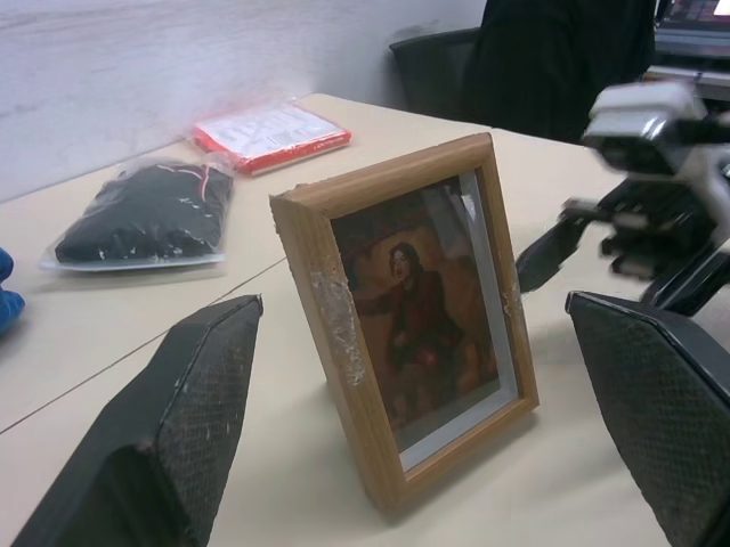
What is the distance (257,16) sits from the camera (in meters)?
0.75

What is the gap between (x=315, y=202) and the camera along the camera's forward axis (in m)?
0.18

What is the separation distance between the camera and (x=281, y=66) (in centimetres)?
80.7

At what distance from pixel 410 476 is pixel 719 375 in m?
0.17

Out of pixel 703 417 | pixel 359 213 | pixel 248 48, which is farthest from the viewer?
pixel 248 48

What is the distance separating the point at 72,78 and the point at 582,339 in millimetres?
741

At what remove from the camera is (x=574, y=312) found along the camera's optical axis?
101mm

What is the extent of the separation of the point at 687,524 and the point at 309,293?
14.7 cm

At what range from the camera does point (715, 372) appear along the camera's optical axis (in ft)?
0.21

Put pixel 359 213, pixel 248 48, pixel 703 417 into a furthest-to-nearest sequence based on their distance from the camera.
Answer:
1. pixel 248 48
2. pixel 359 213
3. pixel 703 417

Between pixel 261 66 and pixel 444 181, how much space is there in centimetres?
69.0

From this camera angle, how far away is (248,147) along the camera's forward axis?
0.63 meters

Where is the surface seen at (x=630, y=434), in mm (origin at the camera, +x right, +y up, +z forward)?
(48, -29, 80)

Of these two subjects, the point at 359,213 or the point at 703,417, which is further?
the point at 359,213

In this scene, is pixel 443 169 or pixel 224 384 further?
pixel 443 169

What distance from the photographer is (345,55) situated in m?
0.88

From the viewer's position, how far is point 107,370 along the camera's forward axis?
312mm

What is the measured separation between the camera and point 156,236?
0.40 m

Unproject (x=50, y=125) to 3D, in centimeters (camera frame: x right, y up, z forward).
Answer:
(-43.2, 20.7, 61.3)

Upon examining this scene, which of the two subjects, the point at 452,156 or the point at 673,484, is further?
the point at 452,156

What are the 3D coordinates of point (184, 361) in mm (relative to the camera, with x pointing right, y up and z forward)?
(-27, -13, 68)

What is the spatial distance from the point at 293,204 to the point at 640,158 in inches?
6.52

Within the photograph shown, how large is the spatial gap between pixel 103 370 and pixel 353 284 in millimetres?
220
